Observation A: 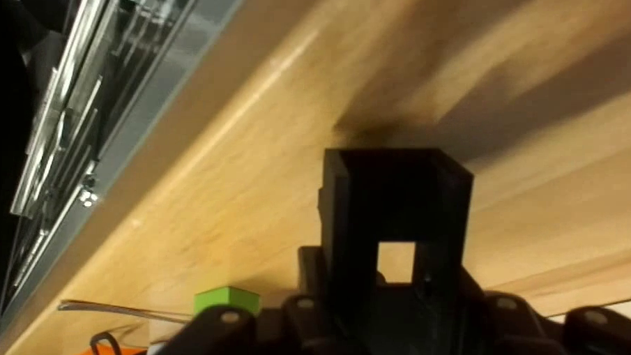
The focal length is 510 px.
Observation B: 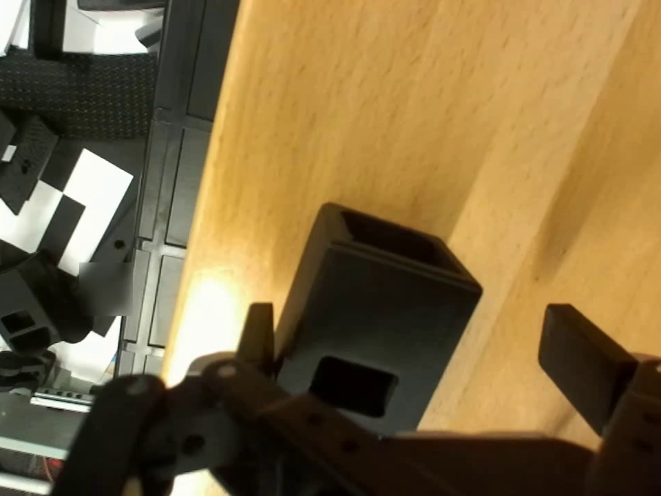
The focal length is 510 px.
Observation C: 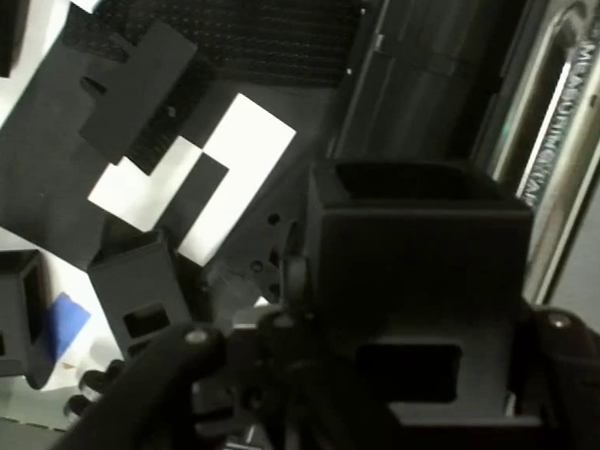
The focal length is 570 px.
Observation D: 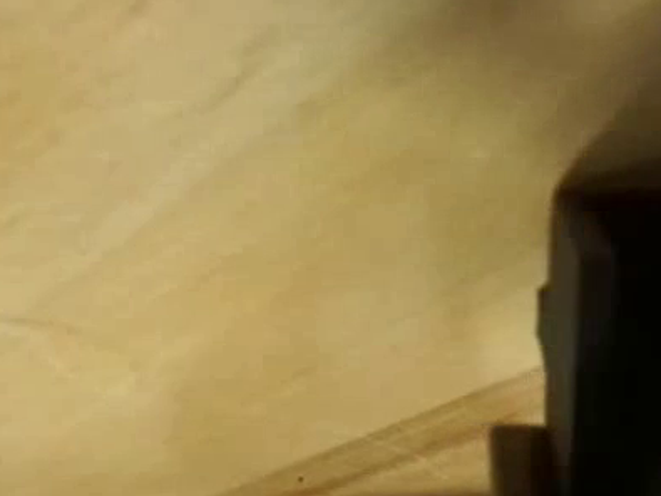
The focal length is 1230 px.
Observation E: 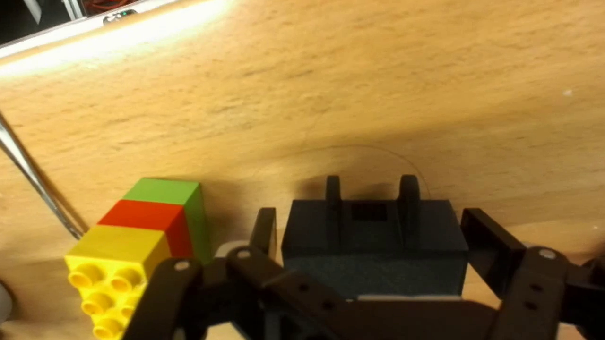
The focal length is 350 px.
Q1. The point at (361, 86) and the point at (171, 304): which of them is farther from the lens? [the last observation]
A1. The point at (361, 86).

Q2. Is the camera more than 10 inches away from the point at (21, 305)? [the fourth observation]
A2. No.

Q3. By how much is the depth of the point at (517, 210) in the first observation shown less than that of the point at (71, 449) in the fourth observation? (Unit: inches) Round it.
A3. 2 inches.

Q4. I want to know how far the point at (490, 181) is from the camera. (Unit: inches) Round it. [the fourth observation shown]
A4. 6 inches.

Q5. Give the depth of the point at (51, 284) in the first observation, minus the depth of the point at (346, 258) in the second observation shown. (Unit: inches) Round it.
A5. 9 inches.

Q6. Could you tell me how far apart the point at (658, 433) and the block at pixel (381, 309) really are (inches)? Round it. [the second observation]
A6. 3 inches.

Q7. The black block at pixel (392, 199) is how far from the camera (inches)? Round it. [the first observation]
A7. 6 inches.

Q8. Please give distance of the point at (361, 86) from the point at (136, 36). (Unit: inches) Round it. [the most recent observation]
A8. 4 inches.

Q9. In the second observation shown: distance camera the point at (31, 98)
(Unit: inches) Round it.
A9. 15 inches.

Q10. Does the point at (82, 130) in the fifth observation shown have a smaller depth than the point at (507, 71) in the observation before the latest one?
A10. No.

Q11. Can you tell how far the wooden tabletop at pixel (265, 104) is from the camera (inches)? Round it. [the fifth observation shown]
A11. 6 inches.

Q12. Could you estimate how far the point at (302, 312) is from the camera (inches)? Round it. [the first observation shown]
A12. 5 inches.

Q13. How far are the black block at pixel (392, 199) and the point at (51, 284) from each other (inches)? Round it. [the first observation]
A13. 12 inches.

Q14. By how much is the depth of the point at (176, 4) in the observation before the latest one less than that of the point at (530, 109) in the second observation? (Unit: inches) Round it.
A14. 2 inches.

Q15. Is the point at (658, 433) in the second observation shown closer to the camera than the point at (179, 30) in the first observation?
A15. Yes.

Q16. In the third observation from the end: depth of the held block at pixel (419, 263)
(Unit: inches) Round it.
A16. 5 inches.

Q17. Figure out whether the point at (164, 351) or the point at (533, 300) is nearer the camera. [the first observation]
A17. The point at (164, 351).

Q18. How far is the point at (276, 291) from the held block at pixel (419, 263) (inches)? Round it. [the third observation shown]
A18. 10 inches.

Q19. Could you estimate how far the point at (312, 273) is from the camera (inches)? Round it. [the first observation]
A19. 6 inches.

